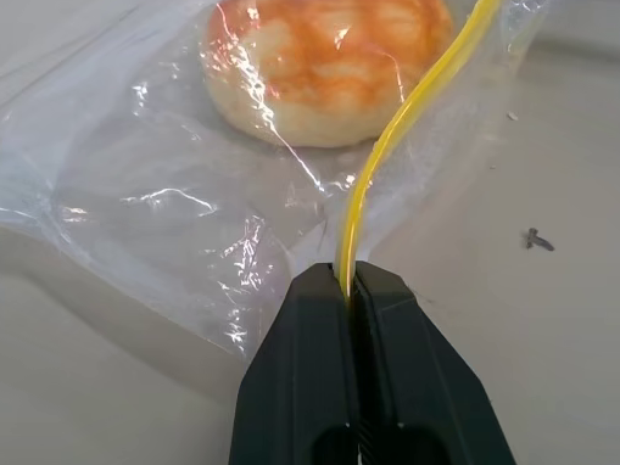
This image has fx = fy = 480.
(1) How far away does the spot at pixel x=328, y=60 sit from the point where this was shot? Reply in plain English.
Solution: Its depth is about 140 mm.
(2) what's the real distance the spot at pixel x=257, y=309 to the spot at pixel x=328, y=60
Reply in plain English.
Solution: Approximately 77 mm.
(3) Between the spot at pixel x=389, y=141 and the spot at pixel x=232, y=20, how far is it? Reply in plain English.
Solution: About 71 mm.
(4) How far back from the lens is the spot at pixel x=35, y=69? Reply in plain English.
Solution: Its depth is about 194 mm.
(5) I'm trying to figure out if the spot at pixel x=232, y=20 or the spot at pixel x=257, y=309 is closer to the camera. Which? Reply in plain English.
Solution: It's the spot at pixel x=257, y=309.
(6) how far apart the spot at pixel x=35, y=69 and the spot at pixel x=247, y=93
Reply in plain English.
Solution: About 112 mm apart.
(7) does the spot at pixel x=253, y=125 exceed 200 mm in distance from the camera
Solution: No
